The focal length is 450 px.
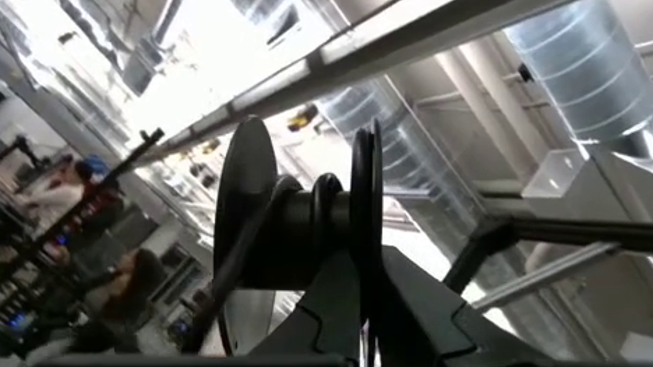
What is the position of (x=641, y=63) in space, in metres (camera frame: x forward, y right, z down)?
(1.578, 1.092, -0.416)

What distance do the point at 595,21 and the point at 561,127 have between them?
1133mm

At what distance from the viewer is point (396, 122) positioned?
297.6cm

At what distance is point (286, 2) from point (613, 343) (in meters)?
3.186

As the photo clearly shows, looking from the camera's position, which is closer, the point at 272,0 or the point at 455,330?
the point at 455,330

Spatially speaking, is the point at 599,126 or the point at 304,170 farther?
the point at 304,170

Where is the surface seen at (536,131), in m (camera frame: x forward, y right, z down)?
(2.564, 1.183, -0.291)

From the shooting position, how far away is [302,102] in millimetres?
2495

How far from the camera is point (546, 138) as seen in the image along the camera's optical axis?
2.582 meters

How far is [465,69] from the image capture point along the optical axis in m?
2.535

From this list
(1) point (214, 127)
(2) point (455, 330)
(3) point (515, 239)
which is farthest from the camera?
(1) point (214, 127)

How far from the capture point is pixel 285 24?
277.6 cm

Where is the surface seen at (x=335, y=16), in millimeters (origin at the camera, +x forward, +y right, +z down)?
(2684, 52, -991)

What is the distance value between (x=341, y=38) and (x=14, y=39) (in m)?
4.515

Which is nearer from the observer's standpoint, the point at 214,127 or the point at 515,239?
the point at 515,239

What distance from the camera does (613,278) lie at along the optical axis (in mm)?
3076

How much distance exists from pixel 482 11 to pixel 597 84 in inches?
23.84

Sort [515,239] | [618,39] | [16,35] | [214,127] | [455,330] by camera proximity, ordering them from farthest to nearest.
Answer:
[16,35], [214,127], [618,39], [515,239], [455,330]

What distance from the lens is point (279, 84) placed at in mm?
2475

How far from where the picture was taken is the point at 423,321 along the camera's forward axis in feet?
0.221

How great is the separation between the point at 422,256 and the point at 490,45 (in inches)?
74.50

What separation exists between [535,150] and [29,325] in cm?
296.3

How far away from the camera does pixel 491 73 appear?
2445mm
